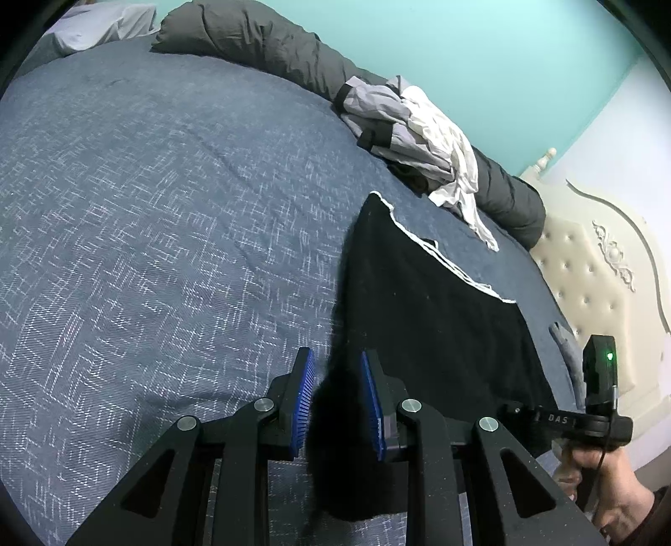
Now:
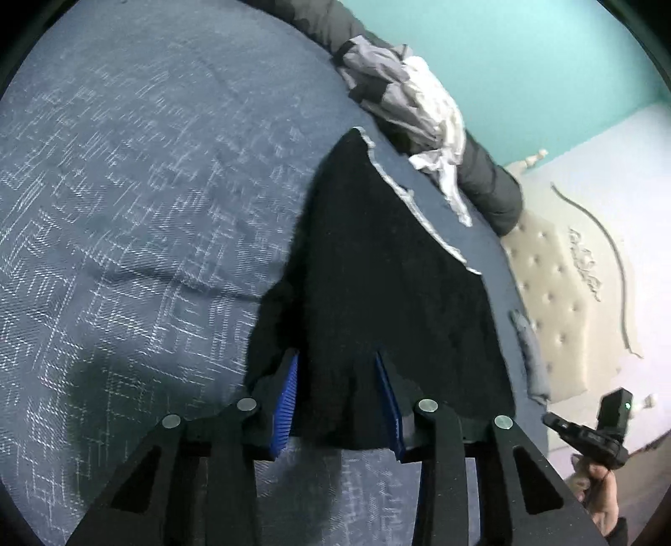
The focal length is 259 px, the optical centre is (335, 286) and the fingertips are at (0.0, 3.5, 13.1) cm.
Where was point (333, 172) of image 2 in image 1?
[360, 246]
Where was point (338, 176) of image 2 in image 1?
[365, 249]
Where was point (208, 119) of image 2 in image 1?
[228, 220]
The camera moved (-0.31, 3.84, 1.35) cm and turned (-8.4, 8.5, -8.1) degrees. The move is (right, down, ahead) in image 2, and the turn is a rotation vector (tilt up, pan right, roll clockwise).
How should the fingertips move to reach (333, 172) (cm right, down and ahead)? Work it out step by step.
Match in image 1: (360, 246)
Lens distortion: too large to triangulate
Estimated depth ≈ 22.3 cm
Right of the camera ≈ -0.2 cm
Down from the camera ≈ -10.5 cm
From the fingertips = (right, down, depth) - fingertips = (-0.2, -10.5, 22.3) - (0.0, 3.5, 13.1) = (-0.2, -14.0, 9.2) cm
Between the fingers? no
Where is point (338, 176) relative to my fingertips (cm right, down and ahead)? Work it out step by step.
Match in image 1: (365, 249)
Lens distortion: too large to triangulate
Estimated depth ≈ 21.9 cm
Right of the camera ≈ 0.2 cm
Down from the camera ≈ -10.0 cm
From the fingertips = (right, down, depth) - fingertips = (0.2, -10.0, 21.9) - (0.0, 3.5, 13.1) = (0.2, -13.5, 8.8) cm
Between the fingers? no
